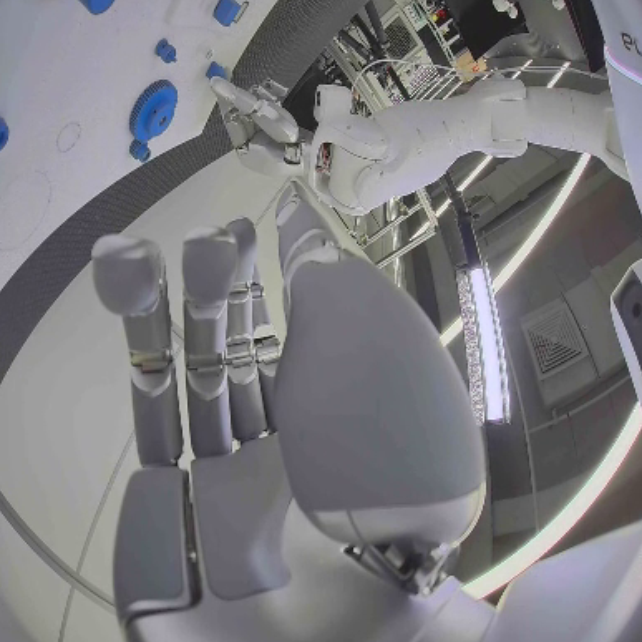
Depth estimate for pixel column 485, row 241, please. In m, please. Just the number. Answer: 2.71
Distance of pixel column 473, row 261 from the lens in m? Just the number. Answer: 0.60
Give me the depth of pixel column 430, row 294. In m, please. Just the number. Answer: 2.80
